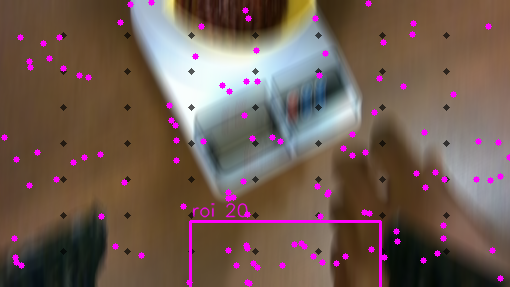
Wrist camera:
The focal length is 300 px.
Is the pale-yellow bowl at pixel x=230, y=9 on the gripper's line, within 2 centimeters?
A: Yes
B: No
B

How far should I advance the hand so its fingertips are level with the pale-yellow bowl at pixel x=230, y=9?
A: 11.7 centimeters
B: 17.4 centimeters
B

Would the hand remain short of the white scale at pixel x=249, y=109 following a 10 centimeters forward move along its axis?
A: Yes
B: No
A

